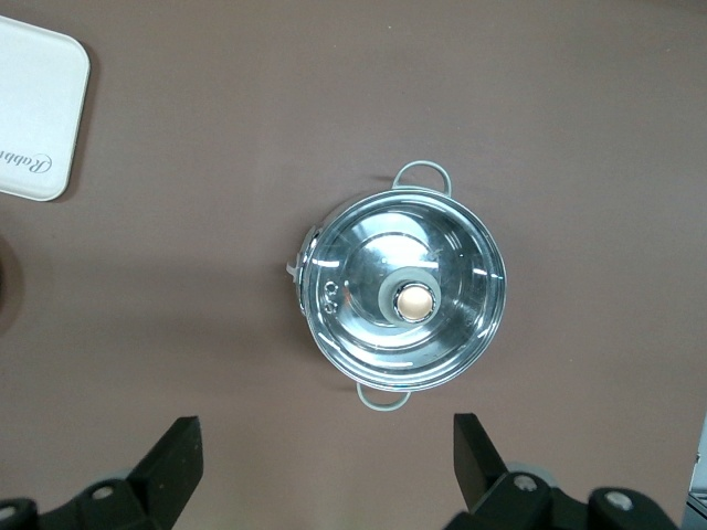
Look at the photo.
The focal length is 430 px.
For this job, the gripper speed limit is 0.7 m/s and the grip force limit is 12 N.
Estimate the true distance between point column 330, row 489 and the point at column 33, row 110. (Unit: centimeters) 68.8 centimeters
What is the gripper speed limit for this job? The gripper speed limit is 0.7 m/s.
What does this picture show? A pot with a clear lid sits on a brown surface, with a white rounded object at the upper left and black gripper fingers at the bottom edge.
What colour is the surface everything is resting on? Greyish brown
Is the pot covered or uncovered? Covered with a lid
